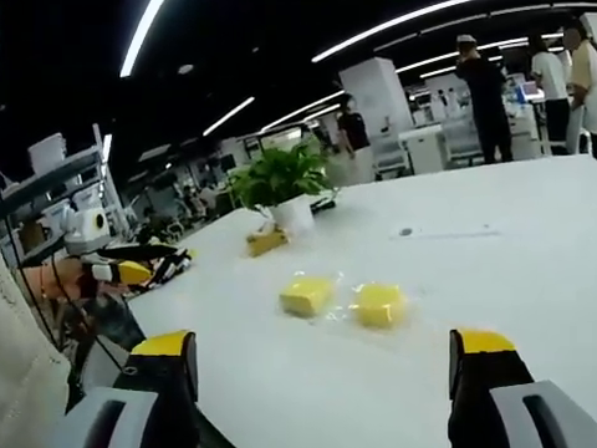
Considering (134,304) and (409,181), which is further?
(409,181)

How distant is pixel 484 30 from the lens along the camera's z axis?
334.3cm

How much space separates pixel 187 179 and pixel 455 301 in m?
6.069

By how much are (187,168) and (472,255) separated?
6.064 m

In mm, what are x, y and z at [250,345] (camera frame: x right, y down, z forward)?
(-92, 224, 446)

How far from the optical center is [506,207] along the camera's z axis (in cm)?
51.9

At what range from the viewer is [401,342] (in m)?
0.323

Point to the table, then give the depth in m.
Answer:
(520, 261), 0.335 m

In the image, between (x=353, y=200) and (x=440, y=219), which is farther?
(x=353, y=200)

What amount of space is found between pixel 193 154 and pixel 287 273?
5.736m

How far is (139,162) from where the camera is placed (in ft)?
16.677

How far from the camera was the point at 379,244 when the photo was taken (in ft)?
2.082

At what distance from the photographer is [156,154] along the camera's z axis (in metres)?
5.241

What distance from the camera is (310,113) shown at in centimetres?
537.8

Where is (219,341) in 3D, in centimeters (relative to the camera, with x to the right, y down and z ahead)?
(-16.6, 24.0, 48.6)

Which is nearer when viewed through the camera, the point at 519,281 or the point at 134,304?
the point at 519,281

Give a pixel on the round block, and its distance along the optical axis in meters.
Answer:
(379, 304), 0.369 meters

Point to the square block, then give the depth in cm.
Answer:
(307, 296), 46.5 cm

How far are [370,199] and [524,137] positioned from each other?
8.284 ft

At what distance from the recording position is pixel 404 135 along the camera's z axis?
120.18 inches
